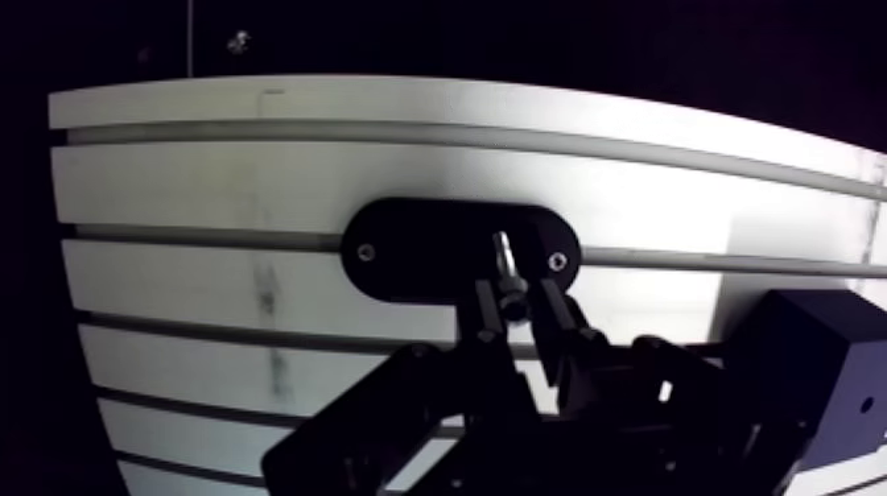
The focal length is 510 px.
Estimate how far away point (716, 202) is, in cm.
21.7
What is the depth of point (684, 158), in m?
0.215
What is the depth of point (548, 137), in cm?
21.4
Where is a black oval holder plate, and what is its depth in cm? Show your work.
Pixel: (420, 240)
Endpoints: (341, 247), (579, 258)
Size in the image = √((579 − 341)² + (258 − 247)²) = 238 px
Real size ≈ 10.3 cm
Depth = focal length × real size / size in the image = 510 × 10.3 / 238 = 22.1 cm
